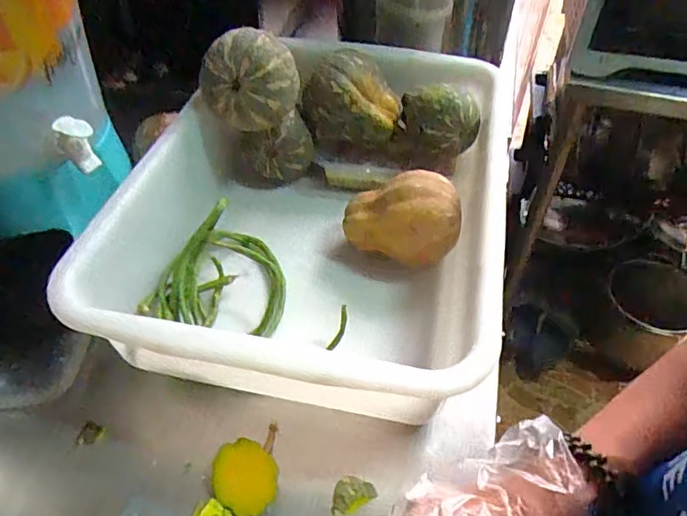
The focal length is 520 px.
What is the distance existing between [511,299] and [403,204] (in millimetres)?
998

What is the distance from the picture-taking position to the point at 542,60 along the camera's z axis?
2586 millimetres

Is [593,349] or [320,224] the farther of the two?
[593,349]

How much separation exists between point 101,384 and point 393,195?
1.117ft

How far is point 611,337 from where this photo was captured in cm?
140.5

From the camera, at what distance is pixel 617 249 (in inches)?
55.59

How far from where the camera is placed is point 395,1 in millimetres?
734

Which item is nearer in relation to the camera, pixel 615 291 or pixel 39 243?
pixel 39 243

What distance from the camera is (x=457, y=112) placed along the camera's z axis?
0.608 meters

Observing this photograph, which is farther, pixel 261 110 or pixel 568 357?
pixel 568 357

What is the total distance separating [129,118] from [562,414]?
123.3 cm

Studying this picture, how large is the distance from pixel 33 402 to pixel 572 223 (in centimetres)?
132.9

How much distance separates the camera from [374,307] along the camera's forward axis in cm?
58.2

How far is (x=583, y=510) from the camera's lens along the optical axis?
29.1 centimetres

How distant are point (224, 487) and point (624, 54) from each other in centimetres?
91.0

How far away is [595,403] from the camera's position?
4.466 feet

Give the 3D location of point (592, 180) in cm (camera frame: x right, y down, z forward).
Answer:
(63.4, -19.7, 132.6)

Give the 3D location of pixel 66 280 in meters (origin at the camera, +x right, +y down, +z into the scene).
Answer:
(-0.228, 0.018, 0.428)

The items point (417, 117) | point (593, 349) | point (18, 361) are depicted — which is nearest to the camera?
point (18, 361)

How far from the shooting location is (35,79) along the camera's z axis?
46.8cm

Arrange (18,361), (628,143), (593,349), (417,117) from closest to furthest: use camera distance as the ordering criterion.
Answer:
1. (18,361)
2. (417,117)
3. (628,143)
4. (593,349)

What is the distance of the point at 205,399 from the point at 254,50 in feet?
1.149

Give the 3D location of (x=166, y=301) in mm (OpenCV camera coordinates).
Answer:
(-176, 43, 518)
